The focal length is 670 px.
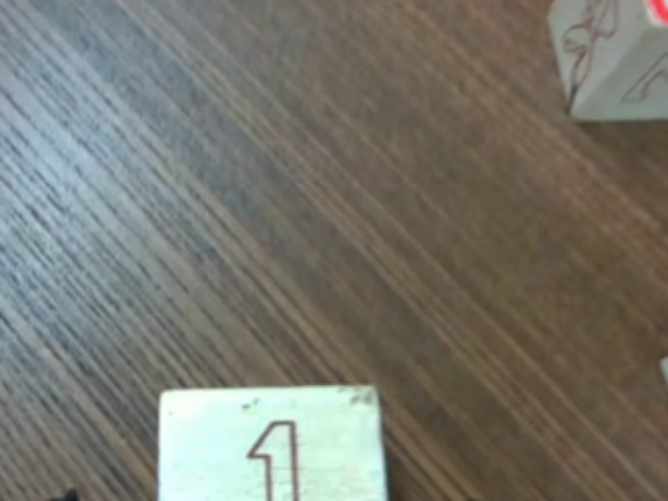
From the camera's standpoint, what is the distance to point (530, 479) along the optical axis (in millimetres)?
120

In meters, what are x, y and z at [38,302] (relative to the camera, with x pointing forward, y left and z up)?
(0.120, 0.055, -0.010)

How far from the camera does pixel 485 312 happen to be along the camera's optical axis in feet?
0.429

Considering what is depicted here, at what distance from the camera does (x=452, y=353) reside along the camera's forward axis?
5.00 inches

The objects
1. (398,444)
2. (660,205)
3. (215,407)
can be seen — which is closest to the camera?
(215,407)

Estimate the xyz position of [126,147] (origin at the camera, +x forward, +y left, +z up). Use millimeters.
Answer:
(134, 42, 21)

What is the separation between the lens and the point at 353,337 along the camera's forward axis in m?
0.126

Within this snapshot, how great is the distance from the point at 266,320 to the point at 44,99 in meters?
0.066

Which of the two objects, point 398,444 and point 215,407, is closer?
point 215,407

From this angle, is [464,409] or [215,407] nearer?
[215,407]

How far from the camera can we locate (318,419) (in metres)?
0.090

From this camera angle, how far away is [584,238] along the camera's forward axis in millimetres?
140

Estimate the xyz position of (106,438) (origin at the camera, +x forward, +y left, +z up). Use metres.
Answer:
(0.113, 0.040, -0.033)

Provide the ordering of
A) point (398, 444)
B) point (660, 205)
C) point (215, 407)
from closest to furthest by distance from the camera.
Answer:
point (215, 407)
point (398, 444)
point (660, 205)

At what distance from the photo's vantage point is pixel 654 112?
0.149 meters

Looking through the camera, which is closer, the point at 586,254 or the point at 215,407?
the point at 215,407

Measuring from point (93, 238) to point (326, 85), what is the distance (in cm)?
5.9

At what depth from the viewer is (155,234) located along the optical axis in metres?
0.128

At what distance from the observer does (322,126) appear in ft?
0.464

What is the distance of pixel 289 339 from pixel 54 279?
0.150 ft

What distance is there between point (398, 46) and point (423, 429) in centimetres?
8.3

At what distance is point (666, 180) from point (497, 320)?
0.050 metres
